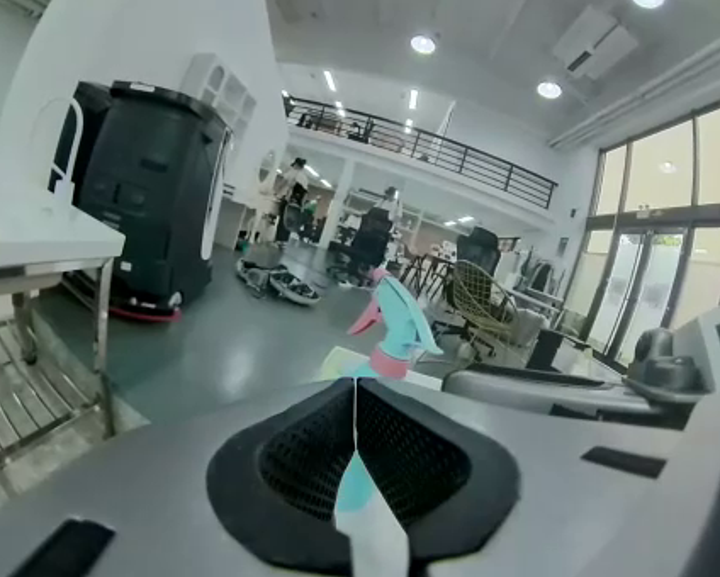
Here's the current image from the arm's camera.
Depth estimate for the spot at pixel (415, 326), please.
That's 7.4 in.
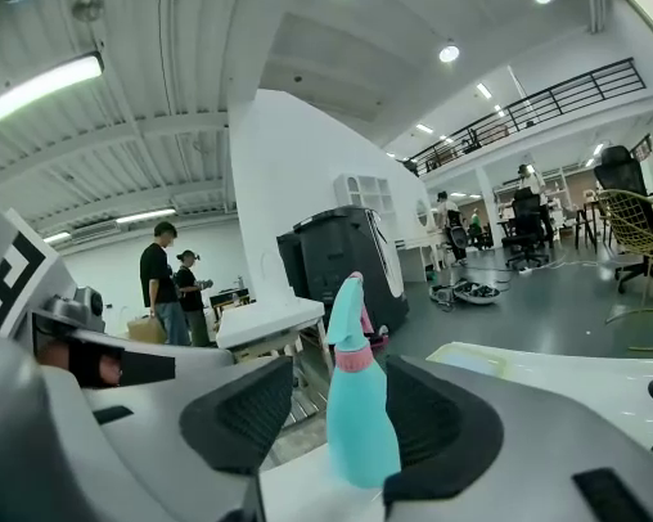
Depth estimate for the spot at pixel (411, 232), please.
That's 129.8 in.
